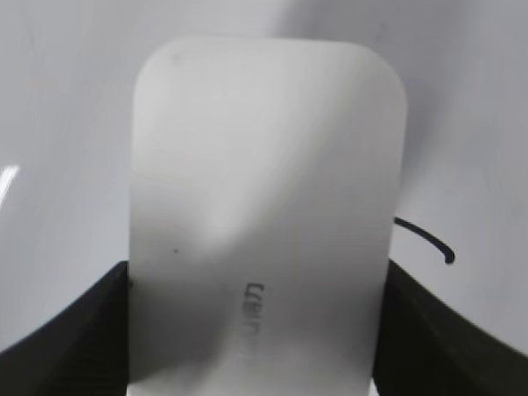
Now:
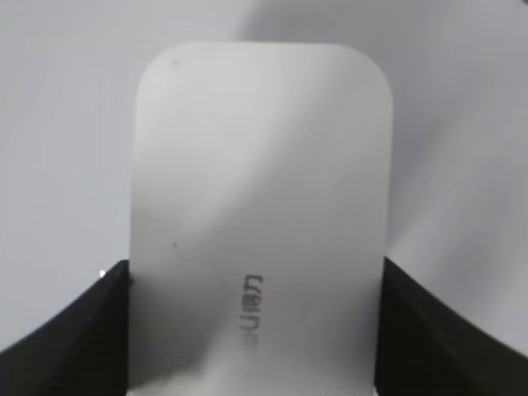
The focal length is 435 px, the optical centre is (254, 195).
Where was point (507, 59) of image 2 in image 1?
out of view
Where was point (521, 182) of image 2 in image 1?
out of view
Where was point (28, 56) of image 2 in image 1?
out of view
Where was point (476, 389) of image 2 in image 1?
on the gripper
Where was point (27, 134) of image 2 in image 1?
[211, 17]
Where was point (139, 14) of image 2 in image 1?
out of view
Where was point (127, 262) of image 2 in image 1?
on the gripper
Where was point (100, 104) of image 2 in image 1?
out of view
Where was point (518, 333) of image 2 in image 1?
out of view
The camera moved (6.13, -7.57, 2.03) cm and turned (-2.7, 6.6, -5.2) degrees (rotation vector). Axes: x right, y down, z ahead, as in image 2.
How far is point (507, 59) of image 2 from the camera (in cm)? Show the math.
Match in image 1: out of view, so can't triangulate
Depth ≈ 18.6 cm
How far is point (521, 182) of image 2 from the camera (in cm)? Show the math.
Match in image 1: out of view, so can't triangulate
Depth ≈ 19.2 cm
